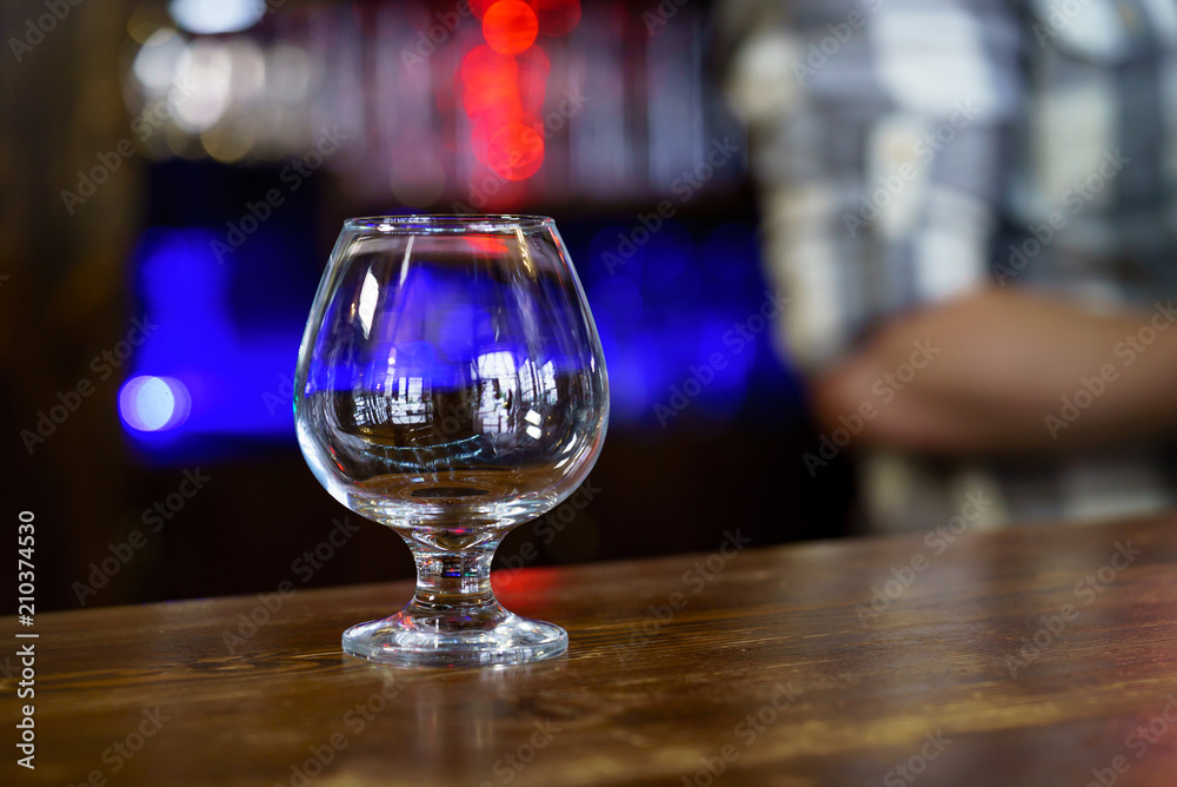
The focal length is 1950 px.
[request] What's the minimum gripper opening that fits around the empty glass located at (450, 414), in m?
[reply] ~0.083 m
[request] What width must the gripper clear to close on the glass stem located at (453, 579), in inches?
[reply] ~0.8 in
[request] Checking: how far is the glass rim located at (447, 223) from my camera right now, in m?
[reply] ~0.522 m
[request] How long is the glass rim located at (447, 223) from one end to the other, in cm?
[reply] ~5.7 cm
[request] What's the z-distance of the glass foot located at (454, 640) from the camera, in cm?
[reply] ~52.8 cm
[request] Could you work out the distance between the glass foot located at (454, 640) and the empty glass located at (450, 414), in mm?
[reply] ~63 mm
